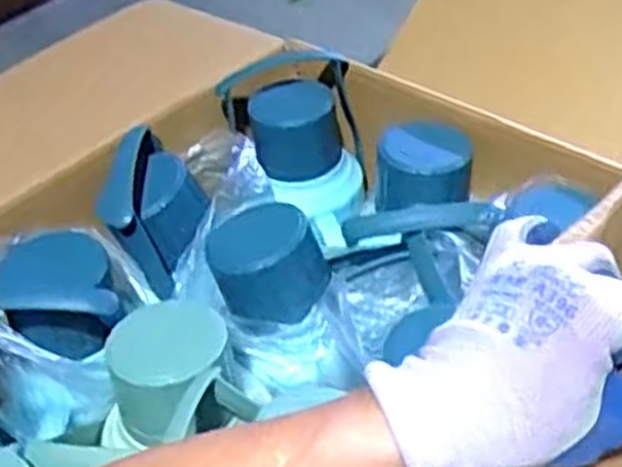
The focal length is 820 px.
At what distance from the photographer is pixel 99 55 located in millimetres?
1200

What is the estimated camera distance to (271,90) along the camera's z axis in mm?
966

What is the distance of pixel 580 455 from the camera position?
1.053 feet

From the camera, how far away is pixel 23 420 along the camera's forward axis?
0.80 m

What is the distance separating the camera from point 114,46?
4.045ft

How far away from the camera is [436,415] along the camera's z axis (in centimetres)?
32.0

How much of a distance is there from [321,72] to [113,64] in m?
0.40

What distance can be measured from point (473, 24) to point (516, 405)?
88.9cm

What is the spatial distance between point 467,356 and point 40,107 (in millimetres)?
950

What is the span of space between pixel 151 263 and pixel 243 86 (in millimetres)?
253

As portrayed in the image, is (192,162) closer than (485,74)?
Yes

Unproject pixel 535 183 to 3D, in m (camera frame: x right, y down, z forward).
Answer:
(0.218, -0.048, 0.787)

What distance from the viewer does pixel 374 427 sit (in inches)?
12.50

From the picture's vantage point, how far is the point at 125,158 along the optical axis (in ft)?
2.83

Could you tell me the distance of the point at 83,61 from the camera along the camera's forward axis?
1.18 metres

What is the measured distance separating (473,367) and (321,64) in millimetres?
724

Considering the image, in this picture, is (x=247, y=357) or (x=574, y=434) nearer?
(x=574, y=434)

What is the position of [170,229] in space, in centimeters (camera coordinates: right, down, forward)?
(-14.1, -0.4, 83.5)

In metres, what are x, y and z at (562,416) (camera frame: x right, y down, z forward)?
(0.097, 0.071, 0.314)

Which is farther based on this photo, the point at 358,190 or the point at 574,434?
the point at 358,190

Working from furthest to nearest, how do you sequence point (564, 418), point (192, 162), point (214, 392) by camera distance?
point (192, 162) → point (214, 392) → point (564, 418)

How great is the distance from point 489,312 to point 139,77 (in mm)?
1067

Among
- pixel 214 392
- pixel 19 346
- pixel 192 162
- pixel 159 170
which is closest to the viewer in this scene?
pixel 214 392
